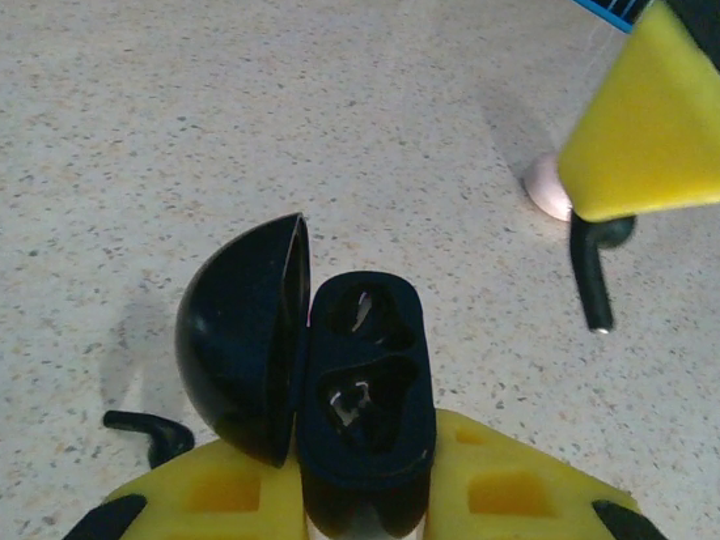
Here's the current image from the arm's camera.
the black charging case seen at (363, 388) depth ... 3.2 inches
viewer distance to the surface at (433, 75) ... 14.9 inches
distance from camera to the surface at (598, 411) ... 9.1 inches
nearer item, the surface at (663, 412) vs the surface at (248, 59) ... The surface at (663, 412)
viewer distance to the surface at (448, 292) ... 9.9 inches
